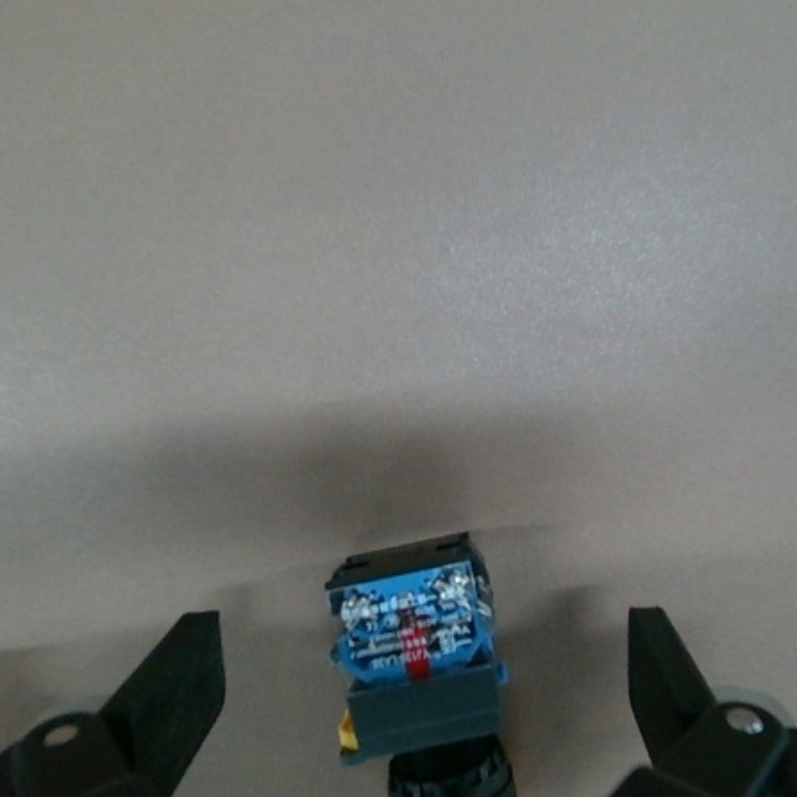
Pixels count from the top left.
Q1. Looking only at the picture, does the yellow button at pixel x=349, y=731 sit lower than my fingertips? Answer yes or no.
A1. Yes.

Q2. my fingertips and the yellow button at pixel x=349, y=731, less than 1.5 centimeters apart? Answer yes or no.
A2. No.

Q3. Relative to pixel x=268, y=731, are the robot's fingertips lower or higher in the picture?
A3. Higher.

